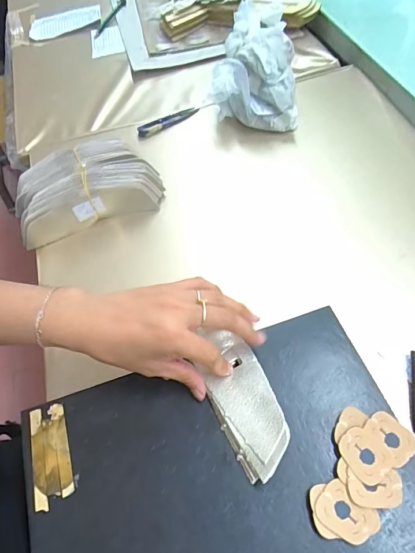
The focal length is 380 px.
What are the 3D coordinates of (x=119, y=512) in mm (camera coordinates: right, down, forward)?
(-68, 183, 283)

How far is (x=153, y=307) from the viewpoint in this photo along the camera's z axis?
293 mm

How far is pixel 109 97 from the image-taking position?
62.7cm

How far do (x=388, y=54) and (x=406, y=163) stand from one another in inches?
24.14

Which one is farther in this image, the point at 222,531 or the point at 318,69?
the point at 318,69

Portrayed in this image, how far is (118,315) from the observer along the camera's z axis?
0.293 m

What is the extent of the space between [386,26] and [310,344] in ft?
3.000

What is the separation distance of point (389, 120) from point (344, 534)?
0.518 metres

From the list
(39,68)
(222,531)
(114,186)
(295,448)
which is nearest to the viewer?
(222,531)

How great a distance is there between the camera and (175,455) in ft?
0.992

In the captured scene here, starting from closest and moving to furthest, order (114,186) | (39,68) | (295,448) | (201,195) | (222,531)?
(222,531) < (295,448) < (114,186) < (201,195) < (39,68)

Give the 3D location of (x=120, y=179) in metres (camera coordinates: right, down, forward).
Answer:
(-0.104, -0.115, 0.456)

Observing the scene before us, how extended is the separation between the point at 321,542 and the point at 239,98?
510mm

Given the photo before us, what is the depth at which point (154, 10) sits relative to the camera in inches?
29.01

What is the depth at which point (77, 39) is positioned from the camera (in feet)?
2.396

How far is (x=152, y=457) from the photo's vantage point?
30.3 centimetres

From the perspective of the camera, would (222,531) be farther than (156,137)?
No

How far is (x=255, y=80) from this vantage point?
0.512m

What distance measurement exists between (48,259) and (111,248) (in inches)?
3.05

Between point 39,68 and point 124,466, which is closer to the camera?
point 124,466

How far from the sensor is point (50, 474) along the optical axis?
300 mm

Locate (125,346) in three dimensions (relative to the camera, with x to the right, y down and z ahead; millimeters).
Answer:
(-62, 53, 282)

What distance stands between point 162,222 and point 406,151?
0.328m
